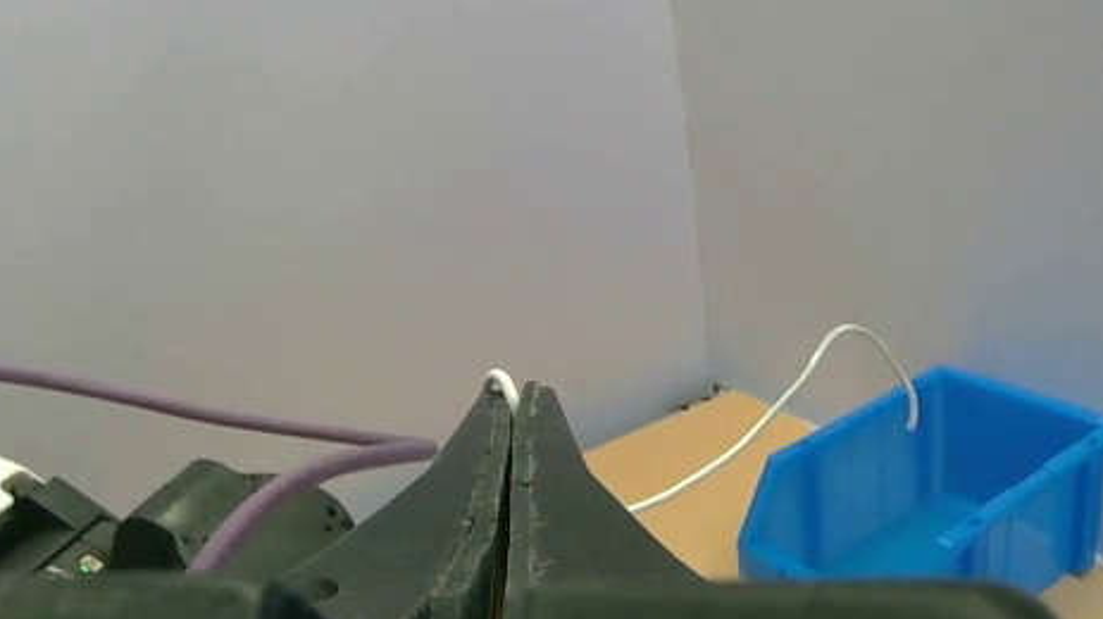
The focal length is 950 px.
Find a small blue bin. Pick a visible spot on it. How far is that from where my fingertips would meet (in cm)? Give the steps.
Where the fingertips would meet: at (519, 411), depth ≈ 14.9 cm
Small blue bin: at (851, 496), depth ≈ 72.4 cm
Forward = object depth - fingertip depth = 72.4 - 14.9 = 57.5 cm
Right of the fingertips ≈ 23.6 cm
Down from the fingertips ≈ 14.0 cm
Straight-line distance = sqrt(forward^2 + right^2 + down^2) = sqrt(57.5^2 + 23.6^2 + 14.0^2) = 63.7 cm
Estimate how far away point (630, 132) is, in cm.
94.4
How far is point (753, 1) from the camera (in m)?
0.84
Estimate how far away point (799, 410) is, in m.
0.95
